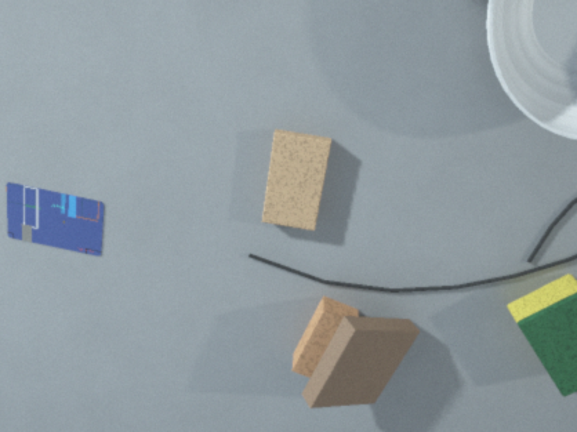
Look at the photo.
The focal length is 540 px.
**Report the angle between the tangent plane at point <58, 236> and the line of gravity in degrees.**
90

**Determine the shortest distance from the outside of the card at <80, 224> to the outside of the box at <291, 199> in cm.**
14.0

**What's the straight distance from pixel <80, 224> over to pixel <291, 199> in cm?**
19.2

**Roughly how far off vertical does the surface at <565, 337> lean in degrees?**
90

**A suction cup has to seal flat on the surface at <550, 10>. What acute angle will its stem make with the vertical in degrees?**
0

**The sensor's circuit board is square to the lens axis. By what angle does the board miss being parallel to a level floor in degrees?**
22

